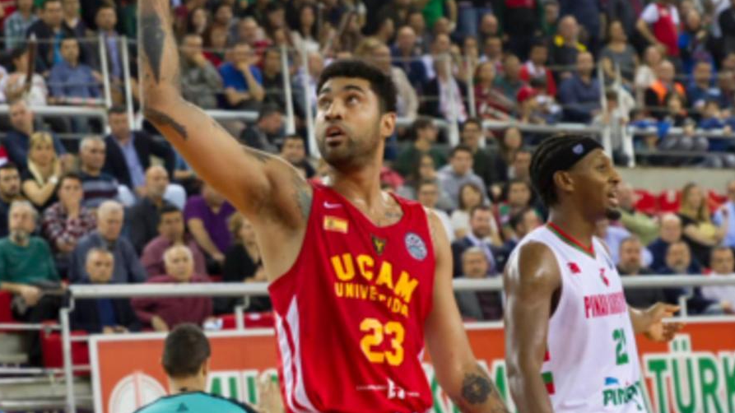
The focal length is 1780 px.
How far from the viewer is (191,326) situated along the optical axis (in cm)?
842

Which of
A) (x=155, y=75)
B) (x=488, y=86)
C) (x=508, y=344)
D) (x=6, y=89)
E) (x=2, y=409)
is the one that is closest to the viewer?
(x=155, y=75)

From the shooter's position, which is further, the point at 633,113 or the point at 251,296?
the point at 633,113

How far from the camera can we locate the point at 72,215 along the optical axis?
13312 mm

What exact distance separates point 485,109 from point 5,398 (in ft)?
28.0

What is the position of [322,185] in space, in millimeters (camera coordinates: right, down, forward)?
(-142, -66, 5577)

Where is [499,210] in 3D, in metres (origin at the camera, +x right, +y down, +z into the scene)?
(1.24, 0.03, 16.86)

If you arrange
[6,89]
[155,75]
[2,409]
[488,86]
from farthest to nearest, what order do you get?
[488,86] > [6,89] > [2,409] > [155,75]

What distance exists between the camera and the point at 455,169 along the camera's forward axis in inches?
660

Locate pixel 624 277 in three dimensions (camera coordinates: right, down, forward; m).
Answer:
(1.99, 0.55, 13.88)

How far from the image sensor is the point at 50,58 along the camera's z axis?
16.4 m

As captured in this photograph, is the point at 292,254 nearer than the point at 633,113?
Yes

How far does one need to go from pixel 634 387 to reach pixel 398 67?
12.0 meters

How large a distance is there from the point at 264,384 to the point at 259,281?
399 cm

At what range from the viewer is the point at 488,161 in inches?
687

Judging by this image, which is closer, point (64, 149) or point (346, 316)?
point (346, 316)

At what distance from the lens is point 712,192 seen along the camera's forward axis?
19.3 metres

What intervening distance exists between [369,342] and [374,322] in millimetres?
66

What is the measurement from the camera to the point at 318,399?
212 inches

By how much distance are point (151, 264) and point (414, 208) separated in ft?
25.9

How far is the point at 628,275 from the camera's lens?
1498cm

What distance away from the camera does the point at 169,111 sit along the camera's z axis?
5012 millimetres

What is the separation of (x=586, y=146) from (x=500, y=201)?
9.88 metres
